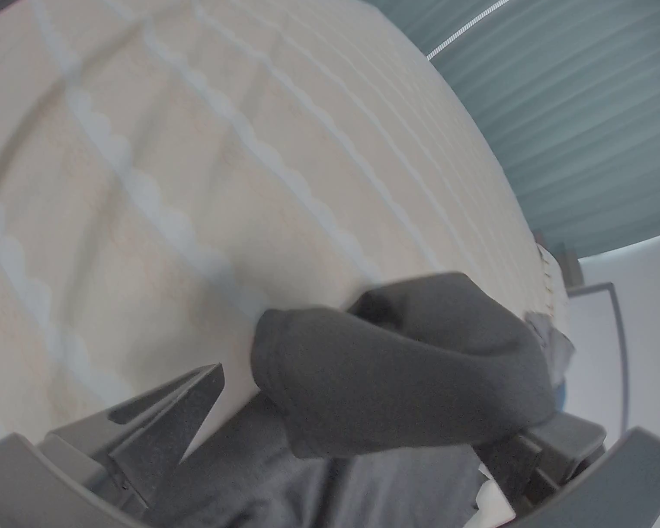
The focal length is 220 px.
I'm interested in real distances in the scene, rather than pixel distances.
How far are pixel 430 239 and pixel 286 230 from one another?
165 millimetres

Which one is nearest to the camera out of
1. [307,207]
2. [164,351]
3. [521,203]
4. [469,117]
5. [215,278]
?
[164,351]

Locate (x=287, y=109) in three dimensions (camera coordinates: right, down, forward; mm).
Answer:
(-33, -125, 156)

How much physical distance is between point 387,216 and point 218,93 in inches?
6.56

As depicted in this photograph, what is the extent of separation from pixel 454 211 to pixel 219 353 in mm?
325

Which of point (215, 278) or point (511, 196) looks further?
point (511, 196)

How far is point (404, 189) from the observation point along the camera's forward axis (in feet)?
0.728

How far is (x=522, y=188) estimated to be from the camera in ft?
3.590

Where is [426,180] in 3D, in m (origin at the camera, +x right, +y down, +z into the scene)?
(0.122, -0.105, 0.260)

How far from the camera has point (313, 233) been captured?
14.3 centimetres

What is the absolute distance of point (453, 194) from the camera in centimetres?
30.9

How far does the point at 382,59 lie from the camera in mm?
332

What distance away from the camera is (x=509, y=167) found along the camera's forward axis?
41.69 inches

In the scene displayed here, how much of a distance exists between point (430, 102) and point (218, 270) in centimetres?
56.0

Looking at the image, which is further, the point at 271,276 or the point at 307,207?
the point at 307,207

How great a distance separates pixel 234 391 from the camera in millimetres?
96

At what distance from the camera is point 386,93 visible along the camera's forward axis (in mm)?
275

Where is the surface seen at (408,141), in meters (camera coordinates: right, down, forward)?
(0.104, -0.161, 0.263)

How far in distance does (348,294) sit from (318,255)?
3.3cm

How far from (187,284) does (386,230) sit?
154mm

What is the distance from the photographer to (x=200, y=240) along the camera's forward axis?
0.102 m

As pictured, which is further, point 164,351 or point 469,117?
point 469,117

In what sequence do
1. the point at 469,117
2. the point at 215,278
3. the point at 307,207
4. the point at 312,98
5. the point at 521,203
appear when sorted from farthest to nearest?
1. the point at 521,203
2. the point at 469,117
3. the point at 312,98
4. the point at 307,207
5. the point at 215,278
